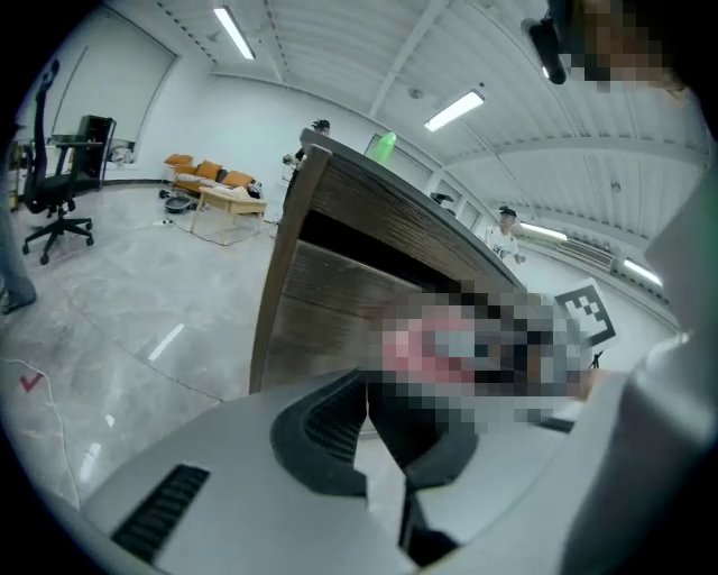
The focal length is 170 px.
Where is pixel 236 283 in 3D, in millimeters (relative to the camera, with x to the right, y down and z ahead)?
(-886, -30, 1038)

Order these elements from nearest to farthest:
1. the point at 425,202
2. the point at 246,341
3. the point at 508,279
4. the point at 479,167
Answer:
the point at 425,202 < the point at 508,279 < the point at 246,341 < the point at 479,167

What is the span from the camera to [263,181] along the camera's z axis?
2.776 metres

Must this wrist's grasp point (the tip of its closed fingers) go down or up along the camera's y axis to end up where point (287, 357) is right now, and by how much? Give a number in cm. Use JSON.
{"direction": "down", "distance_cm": 4.3}

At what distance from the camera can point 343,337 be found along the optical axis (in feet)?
0.715

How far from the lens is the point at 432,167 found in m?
3.296

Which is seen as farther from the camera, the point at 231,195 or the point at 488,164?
the point at 488,164

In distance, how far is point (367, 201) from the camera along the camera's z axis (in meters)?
0.150

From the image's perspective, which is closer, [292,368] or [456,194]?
[292,368]

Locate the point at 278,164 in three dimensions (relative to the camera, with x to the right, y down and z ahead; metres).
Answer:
(-1.632, -2.421, 2.708)

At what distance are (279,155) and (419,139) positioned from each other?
9.356ft

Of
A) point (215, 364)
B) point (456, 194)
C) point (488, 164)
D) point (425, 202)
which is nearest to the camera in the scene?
point (425, 202)

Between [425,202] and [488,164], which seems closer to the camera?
[425,202]

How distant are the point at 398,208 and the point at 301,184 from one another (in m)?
0.095

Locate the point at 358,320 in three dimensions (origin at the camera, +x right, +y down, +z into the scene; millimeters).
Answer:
(-4, 41, 211)

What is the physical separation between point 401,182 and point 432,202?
4.2 centimetres

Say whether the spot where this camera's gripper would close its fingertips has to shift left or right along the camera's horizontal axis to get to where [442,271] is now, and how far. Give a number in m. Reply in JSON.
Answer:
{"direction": "right", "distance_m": 0.095}

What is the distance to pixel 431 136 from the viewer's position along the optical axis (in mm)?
2555

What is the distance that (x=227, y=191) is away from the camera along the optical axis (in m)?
1.272

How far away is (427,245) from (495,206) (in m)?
5.282

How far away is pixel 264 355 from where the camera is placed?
7.97 inches

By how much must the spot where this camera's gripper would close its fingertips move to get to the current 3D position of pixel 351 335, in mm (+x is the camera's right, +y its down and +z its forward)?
(-22, 9, 109)

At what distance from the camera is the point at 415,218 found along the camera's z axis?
167 mm

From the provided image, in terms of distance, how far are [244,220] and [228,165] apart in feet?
5.325

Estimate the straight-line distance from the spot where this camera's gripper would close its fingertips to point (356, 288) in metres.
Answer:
0.096

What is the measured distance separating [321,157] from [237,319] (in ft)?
3.222

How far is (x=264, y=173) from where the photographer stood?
271.4 centimetres
